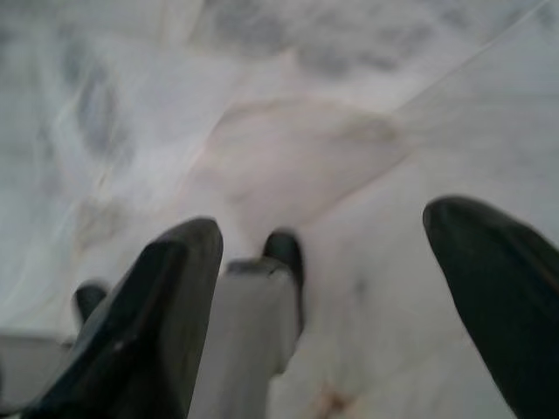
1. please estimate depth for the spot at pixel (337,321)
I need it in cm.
62.8 cm
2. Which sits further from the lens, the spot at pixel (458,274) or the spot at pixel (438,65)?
The spot at pixel (438,65)
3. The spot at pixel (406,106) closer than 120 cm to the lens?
Yes
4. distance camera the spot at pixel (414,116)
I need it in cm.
62.3 cm
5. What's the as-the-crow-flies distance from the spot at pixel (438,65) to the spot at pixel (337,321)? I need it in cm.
49.4 cm
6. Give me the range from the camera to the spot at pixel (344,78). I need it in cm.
62.9 cm
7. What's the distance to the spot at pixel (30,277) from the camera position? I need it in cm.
66.9 cm
